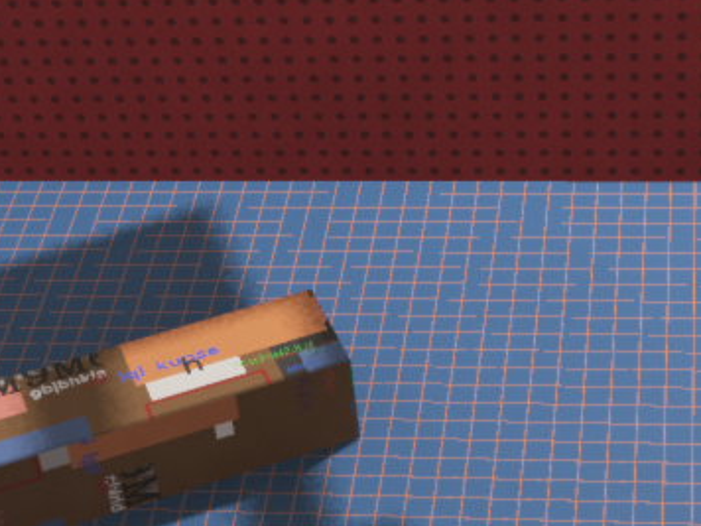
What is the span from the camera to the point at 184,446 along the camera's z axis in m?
0.718

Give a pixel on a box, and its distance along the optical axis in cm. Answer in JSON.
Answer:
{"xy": [63, 446], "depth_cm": 70.1}

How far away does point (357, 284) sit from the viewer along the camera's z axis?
81.3 cm

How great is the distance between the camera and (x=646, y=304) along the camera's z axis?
0.788 meters

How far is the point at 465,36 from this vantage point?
1.204 metres

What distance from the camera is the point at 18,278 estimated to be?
836 millimetres

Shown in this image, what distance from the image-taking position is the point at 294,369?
2.360 feet

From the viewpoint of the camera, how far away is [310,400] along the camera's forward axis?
2.382 feet

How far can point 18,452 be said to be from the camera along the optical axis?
0.699 m

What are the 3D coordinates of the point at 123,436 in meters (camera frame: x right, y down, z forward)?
(-0.076, 0.058, 0.707)

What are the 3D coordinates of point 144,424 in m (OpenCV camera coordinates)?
(-0.069, 0.054, 0.707)
